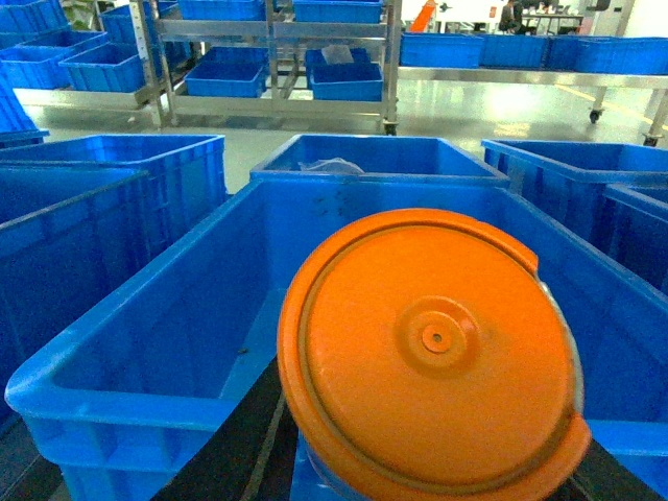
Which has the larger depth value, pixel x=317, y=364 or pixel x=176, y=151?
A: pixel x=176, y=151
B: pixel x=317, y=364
A
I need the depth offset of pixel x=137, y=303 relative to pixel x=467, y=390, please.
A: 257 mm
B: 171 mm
B
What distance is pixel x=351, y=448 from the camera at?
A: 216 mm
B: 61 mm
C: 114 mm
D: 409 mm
B
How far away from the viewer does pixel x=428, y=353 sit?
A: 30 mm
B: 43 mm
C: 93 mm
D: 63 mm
D
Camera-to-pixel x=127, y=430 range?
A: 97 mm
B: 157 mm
B
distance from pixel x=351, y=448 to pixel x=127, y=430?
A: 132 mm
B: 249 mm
A
